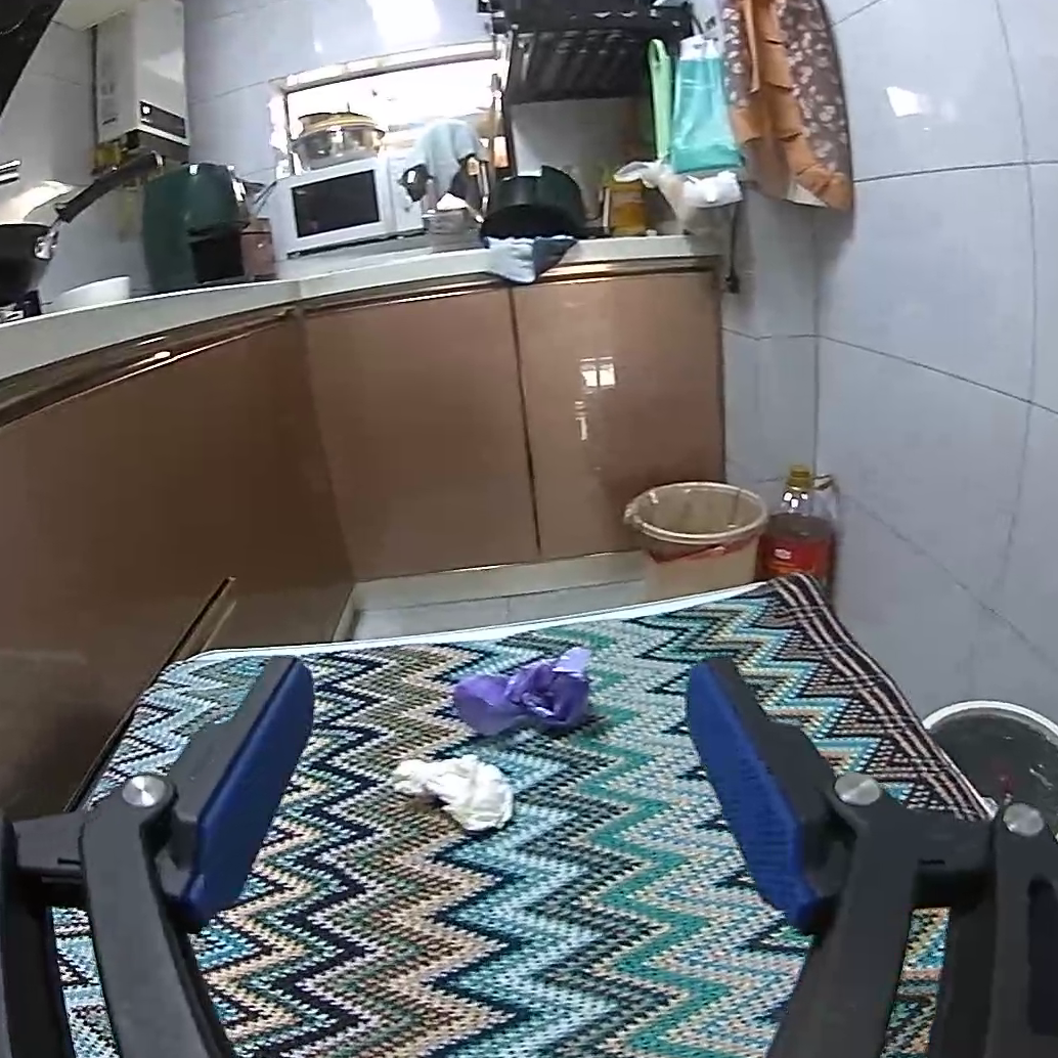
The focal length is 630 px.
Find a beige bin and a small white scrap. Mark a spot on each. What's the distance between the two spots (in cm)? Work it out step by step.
Beige bin: pixel (700, 557), depth ≈ 110.1 cm
Small white scrap: pixel (472, 788), depth ≈ 33.8 cm
Offset across the image ≈ 38.2 cm
Depth offset = 110.1 − 33.8 = 76.3 cm
Total distance = √(offset across the image² + depth offset²) = √(38.2² + 76.3²) = 85.3 cm
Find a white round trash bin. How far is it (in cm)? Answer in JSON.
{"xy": [1012, 751], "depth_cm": 53.7}
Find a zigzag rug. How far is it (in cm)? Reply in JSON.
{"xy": [580, 968], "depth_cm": 23.9}
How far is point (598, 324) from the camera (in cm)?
128.7
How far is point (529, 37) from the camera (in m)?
1.075
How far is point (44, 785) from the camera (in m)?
0.368
